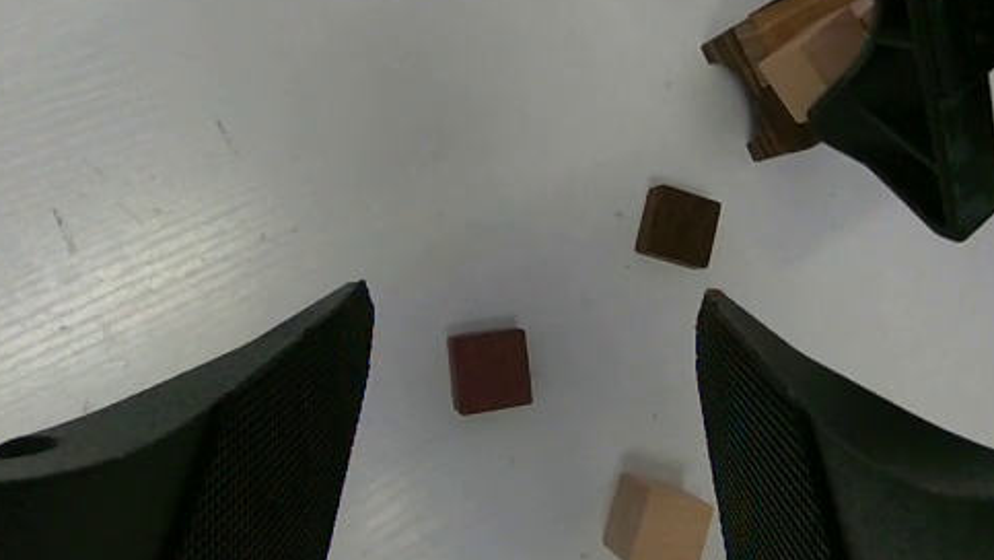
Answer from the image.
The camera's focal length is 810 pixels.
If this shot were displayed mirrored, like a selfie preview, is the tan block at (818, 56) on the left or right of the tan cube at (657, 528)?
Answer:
left
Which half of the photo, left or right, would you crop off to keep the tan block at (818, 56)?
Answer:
left
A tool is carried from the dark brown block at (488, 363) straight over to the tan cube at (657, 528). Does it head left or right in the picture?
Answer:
right
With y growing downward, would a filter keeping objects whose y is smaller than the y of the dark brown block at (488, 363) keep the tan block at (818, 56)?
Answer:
yes
